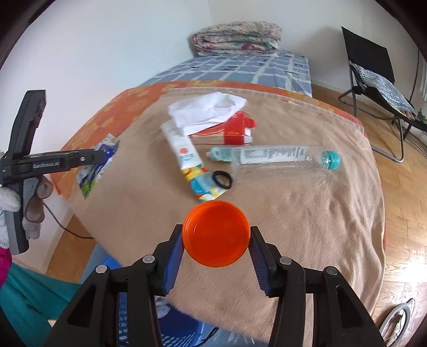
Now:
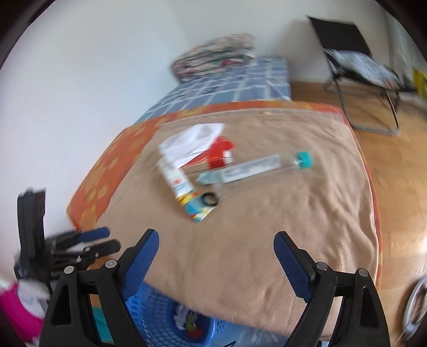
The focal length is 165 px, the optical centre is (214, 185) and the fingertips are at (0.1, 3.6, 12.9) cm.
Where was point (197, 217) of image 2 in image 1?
[204, 198]
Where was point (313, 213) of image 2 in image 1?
[333, 220]
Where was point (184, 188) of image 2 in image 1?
[191, 160]
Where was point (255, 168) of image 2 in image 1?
[279, 156]
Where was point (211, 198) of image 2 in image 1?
[223, 178]
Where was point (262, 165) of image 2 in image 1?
[287, 154]
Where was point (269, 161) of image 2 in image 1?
[296, 151]
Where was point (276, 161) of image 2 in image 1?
[302, 153]
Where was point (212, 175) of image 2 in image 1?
[228, 152]
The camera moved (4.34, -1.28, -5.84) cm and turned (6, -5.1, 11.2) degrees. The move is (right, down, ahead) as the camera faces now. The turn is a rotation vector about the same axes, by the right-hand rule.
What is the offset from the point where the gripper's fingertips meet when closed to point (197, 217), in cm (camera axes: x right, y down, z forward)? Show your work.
In image 1: (204, 198)
Lens distortion: small
Corrected for the turn = (204, 198) rotated by (-6, 5.1, -11.2) degrees = (223, 216)
Disparity in x = 223 - 197 = 26 px
Pixels from centre = 223 - 214 = 9 px
Depth = (focal length * move right - pixels from centre * move ahead) / disparity = (165 * 4.34 - 9 * (-5.84)) / 26 = (716.1 - (-52.56)) / 26 = 768.66 / 26 = 29.6 cm
Right of the camera: about -3.2 cm
Down from the camera: about 5.9 cm
From the fingertips = (right, down, depth) - fingertips = (-3.2, 5.9, 29.6) - (0.1, 3.6, 12.9) = (-3.3, 2.3, 16.7) cm
Between the fingers? no
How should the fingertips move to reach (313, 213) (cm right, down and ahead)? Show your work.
In image 1: (333, 220)
Lens distortion: too large to triangulate
Depth by eye: about 23.7 cm
Right of the camera: about 16.4 cm
Down from the camera: about 4.8 cm
From the fingertips = (right, down, depth) - fingertips = (16.4, 4.8, 23.7) - (0.1, 3.6, 12.9) = (16.3, 1.2, 10.8) cm
Between the fingers? no
